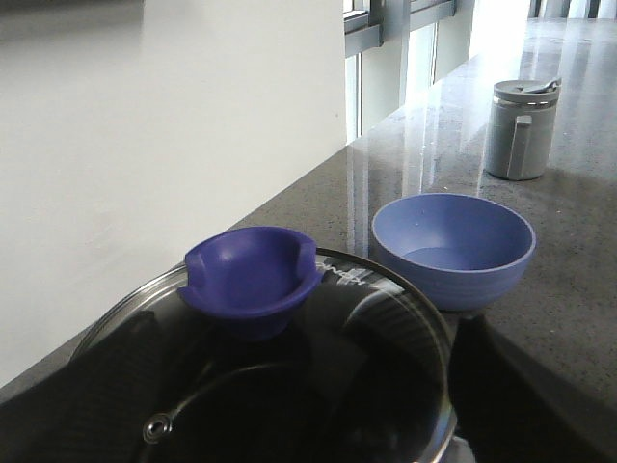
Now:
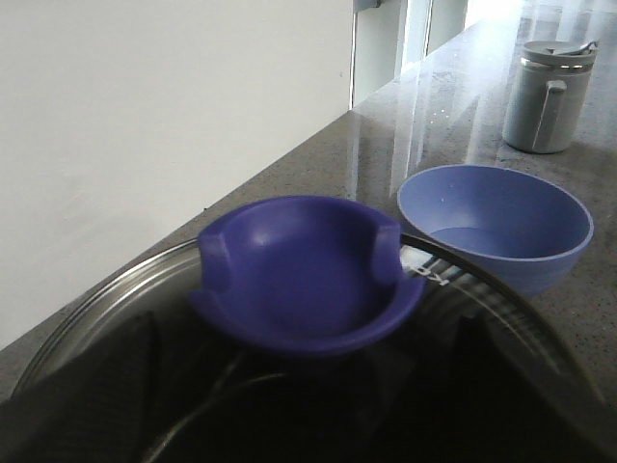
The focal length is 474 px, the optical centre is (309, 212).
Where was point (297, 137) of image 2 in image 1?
[297, 172]
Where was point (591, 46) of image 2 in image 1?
[554, 84]
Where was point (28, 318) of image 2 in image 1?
[67, 330]
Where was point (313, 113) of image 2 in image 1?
[312, 150]
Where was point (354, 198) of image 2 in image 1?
[346, 224]
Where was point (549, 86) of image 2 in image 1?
[517, 121]
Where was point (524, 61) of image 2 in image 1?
[496, 99]
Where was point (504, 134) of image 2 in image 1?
[483, 164]
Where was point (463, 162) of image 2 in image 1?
[443, 190]
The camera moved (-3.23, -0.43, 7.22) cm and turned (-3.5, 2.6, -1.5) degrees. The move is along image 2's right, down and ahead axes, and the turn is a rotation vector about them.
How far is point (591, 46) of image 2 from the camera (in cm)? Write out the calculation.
Same point in image 1: (554, 84)
Lens distortion: small
With the camera's turn undone = (554, 84) rotated by (3.5, -2.6, 1.5) degrees = (535, 62)
Shift in x = 535 - 591 = -56 px
Pixels from centre = 535 - 309 = 226 px
Depth = (focal length * move right - pixels from centre * move ahead) / shift = (474 * (-3.23) - 226 * 7.22) / (-56) = (-1531.02 - 1631.72) / (-56) = -3162.74 / (-56) = 56.5 cm
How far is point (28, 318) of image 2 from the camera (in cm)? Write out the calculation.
Same point in image 1: (67, 330)
Lens distortion: small
With the camera's turn undone = (67, 330) rotated by (3.5, -2.6, 1.5) degrees = (40, 295)
Shift in y = 295 - 318 = -23 px
Pixels from centre = 295 - 212 = 83 px
Depth = (focal length * move down - pixels from centre * move ahead) / shift = (474 * (-0.43) - 83 * 7.22) / (-23) = (-203.82 - 599.26) / (-23) = -803.08 / (-23) = 34.9 cm
